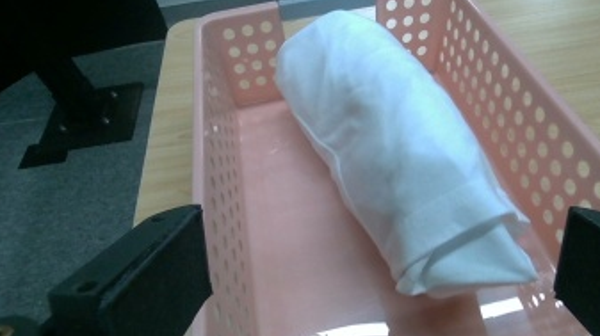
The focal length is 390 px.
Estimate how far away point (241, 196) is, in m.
0.282
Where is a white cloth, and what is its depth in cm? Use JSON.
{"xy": [383, 125], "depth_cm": 21.7}
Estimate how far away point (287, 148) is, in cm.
32.1
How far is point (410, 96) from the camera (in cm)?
21.8
